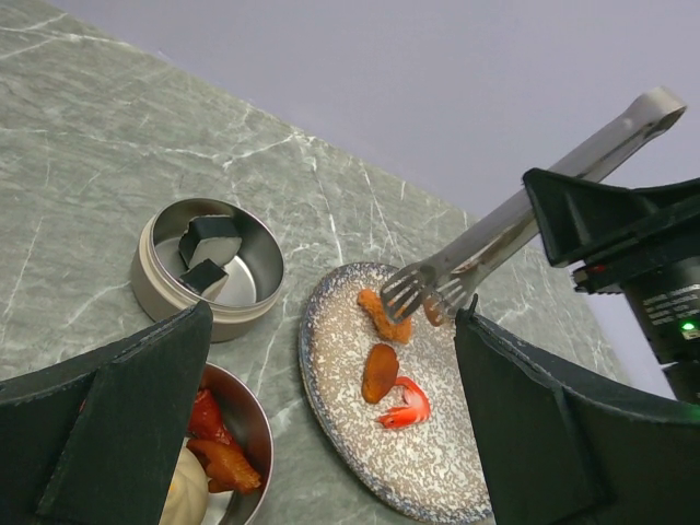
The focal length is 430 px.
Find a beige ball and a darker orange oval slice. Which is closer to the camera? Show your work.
Beige ball: pixel (188, 492), depth ≈ 23.4 cm
Darker orange oval slice: pixel (380, 372), depth ≈ 40.0 cm
Depths: 23.4 < 40.0
Answer: beige ball
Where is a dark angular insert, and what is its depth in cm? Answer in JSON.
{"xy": [208, 246], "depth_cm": 34.8}
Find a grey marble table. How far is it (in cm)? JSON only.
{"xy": [88, 131], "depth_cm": 40.3}
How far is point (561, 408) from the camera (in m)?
0.075
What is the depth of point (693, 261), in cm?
24.4
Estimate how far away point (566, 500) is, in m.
0.073
